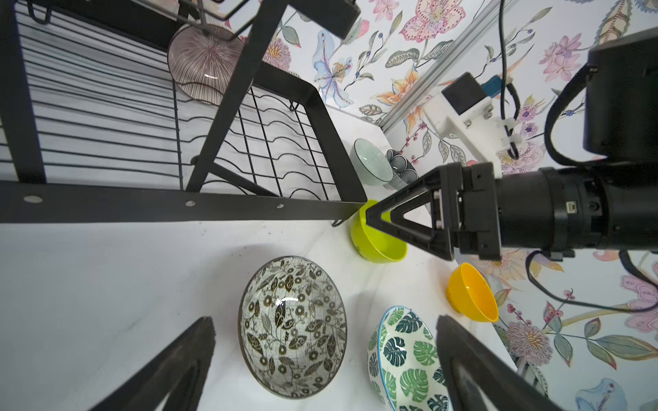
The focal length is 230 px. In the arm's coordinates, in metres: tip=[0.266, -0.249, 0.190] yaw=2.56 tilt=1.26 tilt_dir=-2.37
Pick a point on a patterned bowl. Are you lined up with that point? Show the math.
Patterned bowl: pixel (293, 321)
Where the gripper would land if lowered straight down: (206, 381)
Offset right in the picture ≈ 0.075 m
Offset up in the picture ≈ 0.055 m
Picture right, in the arm's axes = (cos(yaw), sin(yaw)) = (cos(2.56), sin(2.56)) = (-0.836, 0.549)
Picture up, in the arm's axes = (-sin(yaw), cos(yaw)) = (-0.549, -0.836)
Move = offset right × picture right + offset up × picture up = 0.075 × (-0.836, 0.549) + 0.055 × (-0.549, -0.836) = (-0.093, -0.005) m
New position = tip + move = (0.266, -0.249) + (-0.093, -0.005) = (0.173, -0.254) m
Length of the move = √((-0.093)² + (-0.005)²) = 0.093 m
Lined up (within 0.02 m)? 0.093 ≥ 0.02, so no
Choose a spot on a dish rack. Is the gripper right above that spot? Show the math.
Dish rack: pixel (115, 150)
Where the gripper would land if lowered straight down: (206, 381)
Offset right in the picture ≈ -0.157 m
Offset up in the picture ≈ 0.181 m
Picture right, in the arm's axes = (cos(yaw), sin(yaw)) = (cos(2.56), sin(2.56)) = (-0.836, 0.549)
Picture up, in the arm's axes = (-sin(yaw), cos(yaw)) = (-0.549, -0.836)
Move = offset right × picture right + offset up × picture up = -0.157 × (-0.836, 0.549) + 0.181 × (-0.549, -0.836) = (0.032, -0.238) m
New position = tip + move = (0.266, -0.249) + (0.032, -0.238) = (0.298, -0.487) m
Length of the move = √(0.032² + (-0.238)²) = 0.240 m
Lined up (within 0.02 m)? 0.240 ≥ 0.02, so no
